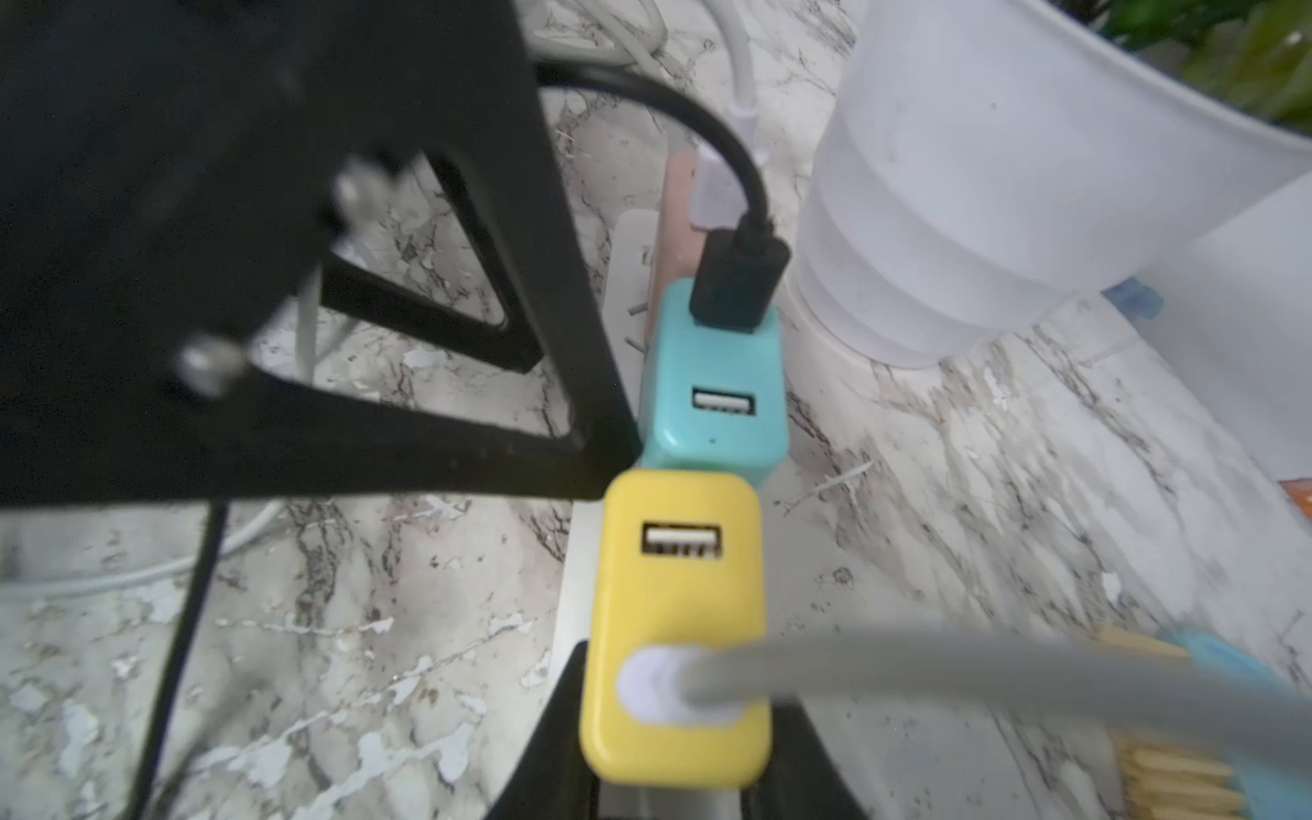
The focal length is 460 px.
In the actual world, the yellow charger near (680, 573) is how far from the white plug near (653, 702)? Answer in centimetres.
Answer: It comes to 1.6 centimetres.
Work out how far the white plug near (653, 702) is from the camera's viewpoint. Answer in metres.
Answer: Maybe 0.062 metres.
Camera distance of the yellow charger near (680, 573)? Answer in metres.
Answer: It's roughly 0.069 metres from the lens.
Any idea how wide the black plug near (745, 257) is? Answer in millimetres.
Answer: That'd be about 13 millimetres.
